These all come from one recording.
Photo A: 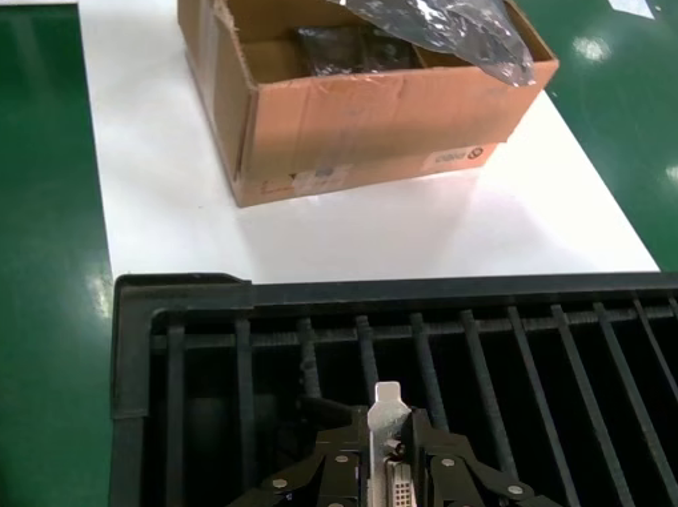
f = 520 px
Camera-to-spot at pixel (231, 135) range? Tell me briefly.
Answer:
Looks like 471 mm.
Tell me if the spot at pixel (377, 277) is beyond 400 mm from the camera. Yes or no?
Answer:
yes
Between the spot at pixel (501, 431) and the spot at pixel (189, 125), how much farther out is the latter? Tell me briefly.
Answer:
About 220 mm further away.
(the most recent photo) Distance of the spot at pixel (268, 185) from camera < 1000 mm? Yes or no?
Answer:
yes
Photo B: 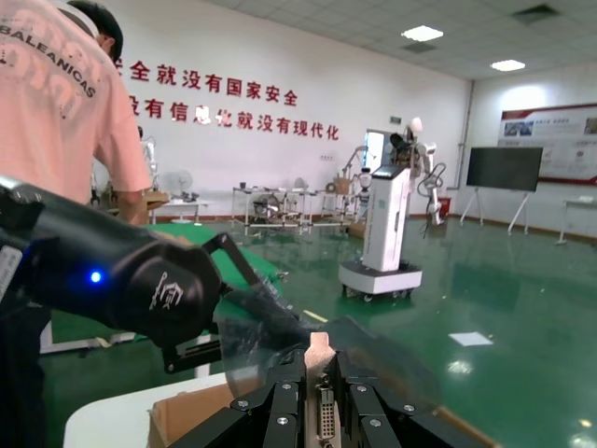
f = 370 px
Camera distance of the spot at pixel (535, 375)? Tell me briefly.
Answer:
About 2229 mm.
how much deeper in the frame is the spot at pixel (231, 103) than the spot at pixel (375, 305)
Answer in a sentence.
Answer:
Depth difference is 2792 mm.
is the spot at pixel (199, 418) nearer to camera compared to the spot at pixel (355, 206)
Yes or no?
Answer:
yes
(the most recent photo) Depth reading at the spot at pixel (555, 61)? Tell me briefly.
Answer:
6425 mm from the camera.
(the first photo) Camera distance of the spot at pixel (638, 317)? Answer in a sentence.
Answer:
It's about 409 mm away.
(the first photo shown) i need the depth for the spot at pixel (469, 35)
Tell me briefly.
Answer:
About 329 mm from the camera.
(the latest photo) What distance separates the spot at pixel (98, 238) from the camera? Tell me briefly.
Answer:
Close to 242 mm.
